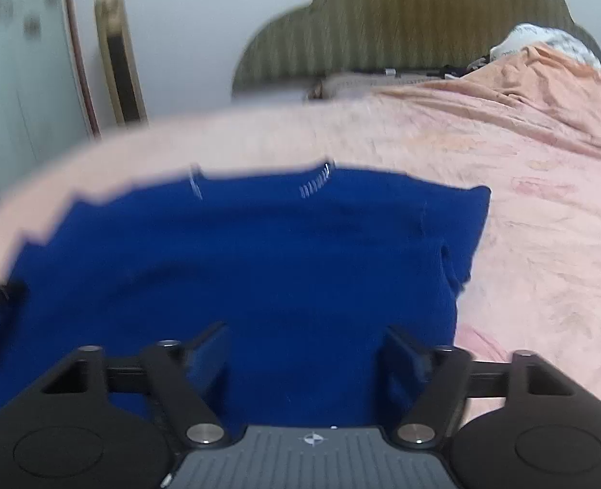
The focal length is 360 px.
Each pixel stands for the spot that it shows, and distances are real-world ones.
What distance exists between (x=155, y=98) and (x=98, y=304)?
1.494 meters

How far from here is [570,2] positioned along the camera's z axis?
118.9cm

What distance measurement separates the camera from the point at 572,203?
0.280 metres

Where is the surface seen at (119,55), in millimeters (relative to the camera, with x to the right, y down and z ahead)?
(-714, -732, 1124)

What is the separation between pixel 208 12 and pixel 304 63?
1.612ft

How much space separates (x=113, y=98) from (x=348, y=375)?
1456mm

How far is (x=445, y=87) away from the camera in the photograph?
2.221 ft

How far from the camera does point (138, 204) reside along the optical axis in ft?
1.293

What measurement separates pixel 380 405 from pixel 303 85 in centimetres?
152.3

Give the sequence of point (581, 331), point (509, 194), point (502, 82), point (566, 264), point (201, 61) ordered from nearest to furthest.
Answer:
point (581, 331), point (566, 264), point (509, 194), point (502, 82), point (201, 61)

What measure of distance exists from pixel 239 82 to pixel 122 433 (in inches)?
61.82

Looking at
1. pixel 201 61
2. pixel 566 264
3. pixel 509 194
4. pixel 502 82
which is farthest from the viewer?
pixel 201 61

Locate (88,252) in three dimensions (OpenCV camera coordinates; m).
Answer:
(-0.207, 0.008, 0.307)

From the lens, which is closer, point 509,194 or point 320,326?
point 320,326

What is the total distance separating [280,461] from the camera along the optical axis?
5.0 cm

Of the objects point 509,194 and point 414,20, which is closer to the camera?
point 509,194

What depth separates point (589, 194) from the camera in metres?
0.285

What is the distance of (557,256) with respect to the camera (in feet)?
0.739

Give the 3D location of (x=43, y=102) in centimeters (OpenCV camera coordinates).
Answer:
(-103.8, -56.3, 108.1)

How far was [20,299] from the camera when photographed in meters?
0.254

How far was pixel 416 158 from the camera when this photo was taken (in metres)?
0.412

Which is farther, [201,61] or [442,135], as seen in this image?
[201,61]

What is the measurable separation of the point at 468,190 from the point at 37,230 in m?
0.536
